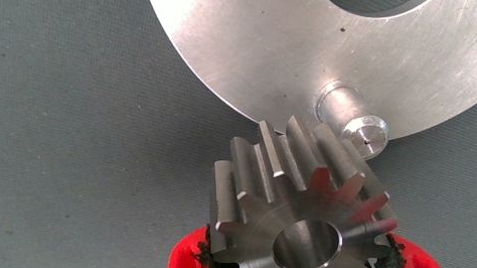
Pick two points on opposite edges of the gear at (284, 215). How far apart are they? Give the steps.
Physical span ≈ 3.9 cm
Endpoints: (211, 243), (378, 181)
Span in the image = sqrt((378 - 211)^2 + (243 - 181)^2) = 178 px
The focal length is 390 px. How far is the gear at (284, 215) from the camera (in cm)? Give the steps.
Distance from the camera = focal length * physical span / span in the image = 390 * 3.9 / 178 = 8.5 cm
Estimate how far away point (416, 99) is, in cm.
12.9
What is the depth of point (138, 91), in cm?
12.5
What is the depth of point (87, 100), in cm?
12.4
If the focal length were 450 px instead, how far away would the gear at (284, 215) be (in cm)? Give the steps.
Distance from the camera = focal length * physical span / span in the image = 450 * 3.9 / 178 = 9.9 cm
